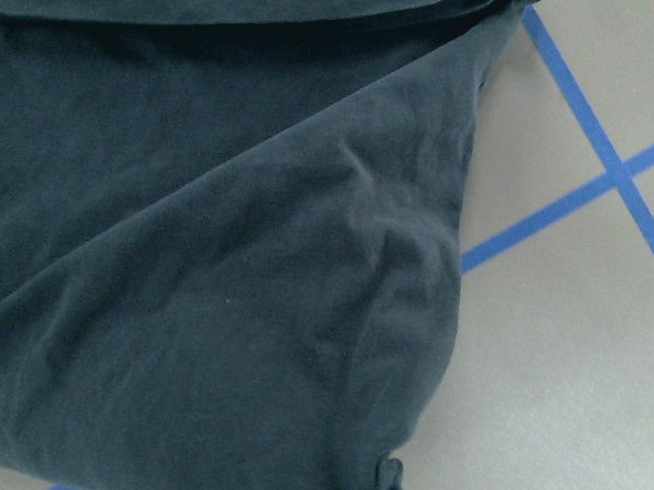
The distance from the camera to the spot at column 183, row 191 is 24.0 cm.
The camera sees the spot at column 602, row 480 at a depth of 26.9 cm.
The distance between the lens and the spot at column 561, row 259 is 27.5 cm.
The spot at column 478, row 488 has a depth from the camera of 26.8 cm.
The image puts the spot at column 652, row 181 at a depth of 27.8 cm.
